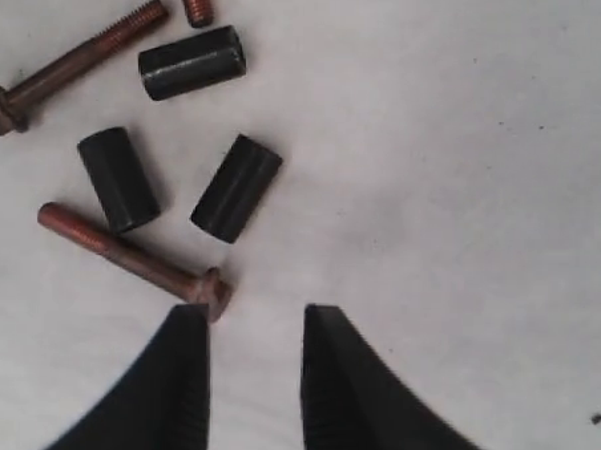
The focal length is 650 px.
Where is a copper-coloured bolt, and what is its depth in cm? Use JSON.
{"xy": [198, 290], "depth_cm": 23.5}
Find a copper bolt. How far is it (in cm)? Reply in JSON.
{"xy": [5, 108], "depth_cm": 23.5}
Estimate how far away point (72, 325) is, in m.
0.238
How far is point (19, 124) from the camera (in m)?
0.239
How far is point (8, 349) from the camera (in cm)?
23.9
